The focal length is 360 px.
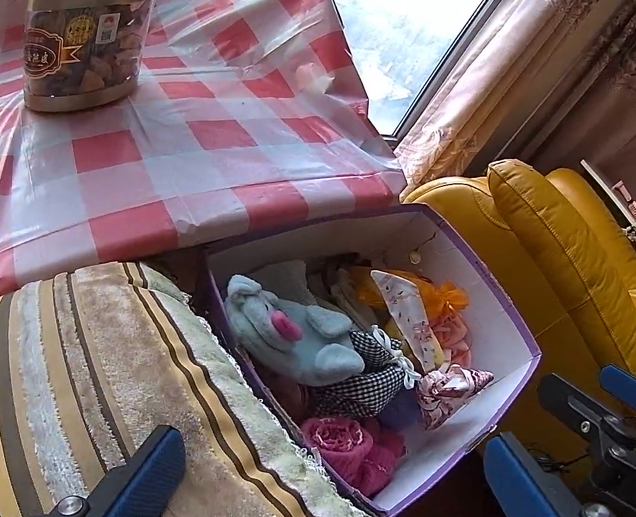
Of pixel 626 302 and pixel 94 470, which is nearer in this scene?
pixel 94 470

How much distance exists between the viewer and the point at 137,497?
0.217ft

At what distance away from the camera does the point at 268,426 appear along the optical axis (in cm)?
13.2

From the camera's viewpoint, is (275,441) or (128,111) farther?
(128,111)

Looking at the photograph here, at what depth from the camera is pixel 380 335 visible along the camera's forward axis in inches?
12.23

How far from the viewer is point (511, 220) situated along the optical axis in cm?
59.1

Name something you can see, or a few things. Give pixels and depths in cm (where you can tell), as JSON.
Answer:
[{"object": "gold-lidded snack jar", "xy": [91, 34]}, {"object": "red checked plastic cover", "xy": [152, 157], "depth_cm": 27.2}, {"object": "yellow leather armchair", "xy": [605, 275], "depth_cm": 49.9}, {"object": "floral satin pouch", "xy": [449, 392], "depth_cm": 29.5}, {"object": "grey plush pig", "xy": [293, 333], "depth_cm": 23.6}, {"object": "purple cardboard box", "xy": [493, 369]}]

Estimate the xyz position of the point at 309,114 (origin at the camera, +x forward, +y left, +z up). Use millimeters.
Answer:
(427, 11, 180)

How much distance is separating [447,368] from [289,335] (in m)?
0.171

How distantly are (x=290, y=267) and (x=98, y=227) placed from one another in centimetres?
18.4

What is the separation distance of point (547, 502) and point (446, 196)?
2.352ft

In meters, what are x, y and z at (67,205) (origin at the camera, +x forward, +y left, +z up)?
(0.210, 0.175, 0.046)

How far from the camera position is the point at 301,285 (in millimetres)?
336

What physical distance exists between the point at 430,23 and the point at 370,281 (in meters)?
1.369

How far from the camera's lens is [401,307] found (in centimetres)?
32.5

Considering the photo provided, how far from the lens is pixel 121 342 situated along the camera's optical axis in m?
0.127

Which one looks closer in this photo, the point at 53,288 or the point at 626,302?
the point at 53,288

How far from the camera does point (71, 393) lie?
3.79 inches
